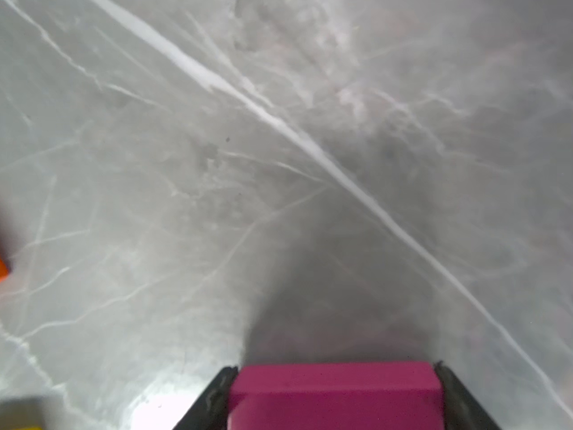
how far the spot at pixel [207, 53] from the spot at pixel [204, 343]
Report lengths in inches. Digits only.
3.6
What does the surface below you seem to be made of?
Marble or marble-look material
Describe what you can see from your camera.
I'm looking down at a shiny grey surface with white veins running across it. A magenta block is at the bottom edge between dark gripper fingers. Small bits of something orange and something yellow show at the left edge.
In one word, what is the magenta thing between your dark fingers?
Block
